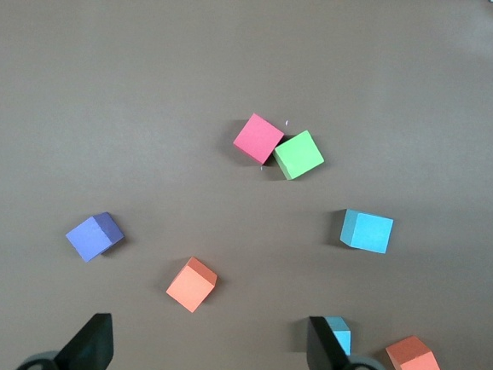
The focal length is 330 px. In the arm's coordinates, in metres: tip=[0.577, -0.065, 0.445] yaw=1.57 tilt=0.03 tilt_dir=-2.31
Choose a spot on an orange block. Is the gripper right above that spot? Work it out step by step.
Orange block: at (193, 283)
Where the gripper would land: (231, 225)
Offset right in the image ≈ -0.067 m
Offset up in the image ≈ -0.091 m
Image right, in the arm's axes = (cos(yaw), sin(yaw)) = (cos(1.57), sin(1.57)) = (0.001, 1.000)
Image up, in the arm's axes = (-sin(yaw), cos(yaw)) = (-1.000, 0.001)
Move = offset right × image right + offset up × image up = -0.067 × (0.001, 1.000) + (-0.091) × (-1.000, 0.001) = (0.091, -0.067) m
Target = tip + move = (0.577, -0.065) + (0.091, -0.067) = (0.668, -0.132) m
Length of the move = √(0.091² + (-0.067)²) = 0.113 m
Lined up (within 0.02 m)? 0.113 ≥ 0.02, so no
